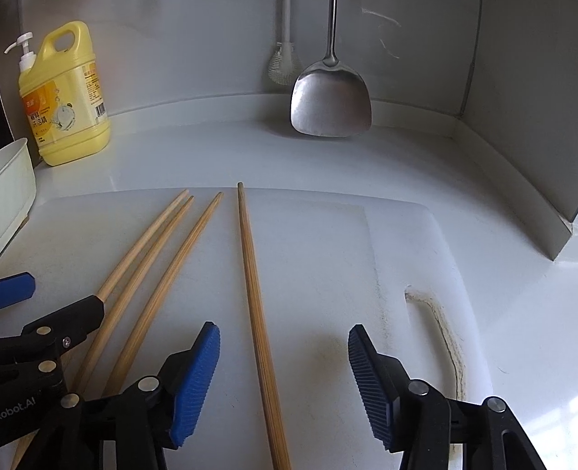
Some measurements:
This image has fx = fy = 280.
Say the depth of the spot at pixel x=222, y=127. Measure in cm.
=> 35.9
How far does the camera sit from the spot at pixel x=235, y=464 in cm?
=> 7.9
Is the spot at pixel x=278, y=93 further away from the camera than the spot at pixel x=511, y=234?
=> yep
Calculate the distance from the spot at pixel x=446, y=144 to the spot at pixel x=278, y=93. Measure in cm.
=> 25.3
